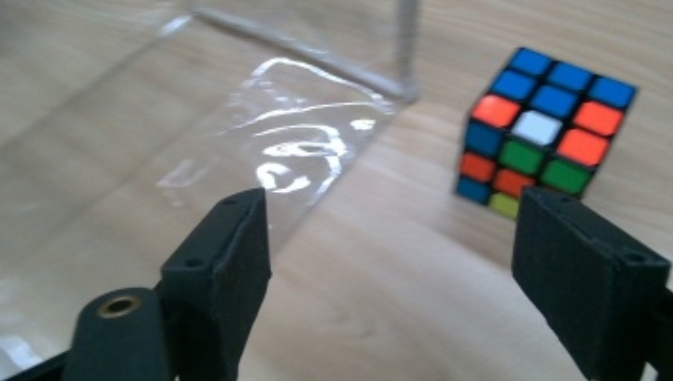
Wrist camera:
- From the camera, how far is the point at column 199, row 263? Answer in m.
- 0.069 m
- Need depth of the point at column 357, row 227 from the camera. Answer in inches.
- 8.4 in
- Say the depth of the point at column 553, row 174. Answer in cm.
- 17.1 cm
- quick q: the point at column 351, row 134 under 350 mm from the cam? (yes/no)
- Yes
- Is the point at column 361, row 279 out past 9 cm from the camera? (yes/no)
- Yes
